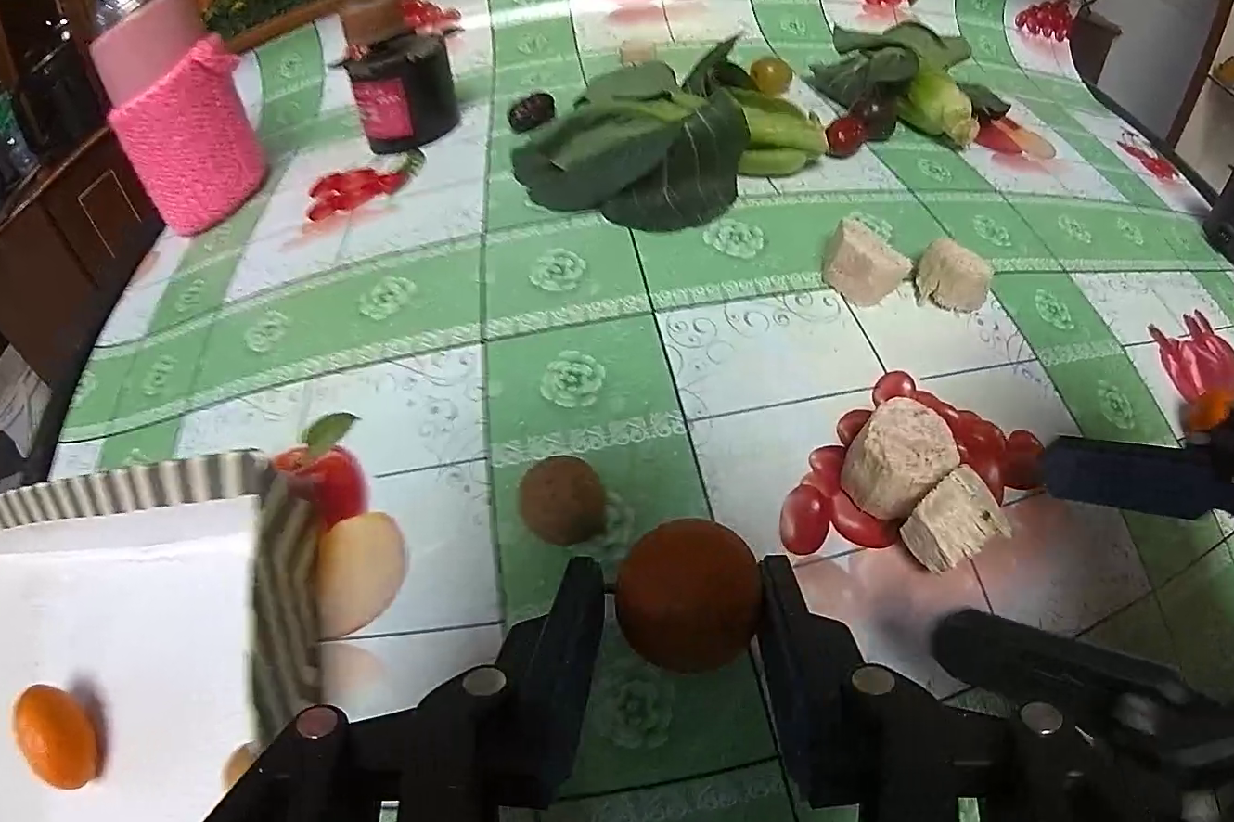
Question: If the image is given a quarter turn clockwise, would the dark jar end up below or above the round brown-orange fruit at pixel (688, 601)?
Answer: above

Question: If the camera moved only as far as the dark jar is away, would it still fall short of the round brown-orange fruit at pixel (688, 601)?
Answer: no

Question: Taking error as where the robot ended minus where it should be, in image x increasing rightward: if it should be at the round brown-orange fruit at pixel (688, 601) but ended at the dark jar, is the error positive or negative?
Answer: negative

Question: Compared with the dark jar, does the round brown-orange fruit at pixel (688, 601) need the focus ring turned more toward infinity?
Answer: no

